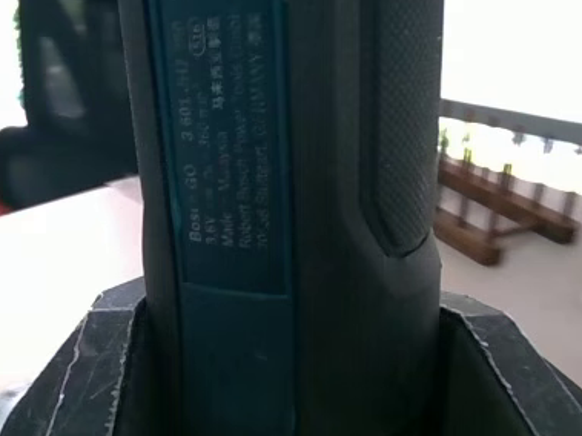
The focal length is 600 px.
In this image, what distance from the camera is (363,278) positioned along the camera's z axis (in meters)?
0.065

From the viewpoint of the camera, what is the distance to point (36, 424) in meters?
0.059

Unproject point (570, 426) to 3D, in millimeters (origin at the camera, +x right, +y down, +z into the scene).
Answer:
(28, 21, 62)

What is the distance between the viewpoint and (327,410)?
6.9cm

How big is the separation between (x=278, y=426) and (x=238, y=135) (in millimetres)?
34

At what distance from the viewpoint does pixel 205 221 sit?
0.211 ft

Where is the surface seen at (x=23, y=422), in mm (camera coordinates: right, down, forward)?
(-28, 21, 60)

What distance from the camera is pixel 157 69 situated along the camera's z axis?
6.2 cm

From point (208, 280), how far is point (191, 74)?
0.022 meters

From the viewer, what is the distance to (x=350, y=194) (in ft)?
0.205

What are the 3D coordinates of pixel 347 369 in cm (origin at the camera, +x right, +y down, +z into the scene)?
(0.6, 1.7, 6.8)

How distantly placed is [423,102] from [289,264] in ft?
0.073

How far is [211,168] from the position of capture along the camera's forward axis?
0.062 metres

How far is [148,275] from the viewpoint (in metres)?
0.072

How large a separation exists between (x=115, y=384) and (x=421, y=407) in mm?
39

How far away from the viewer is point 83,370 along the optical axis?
6.6cm
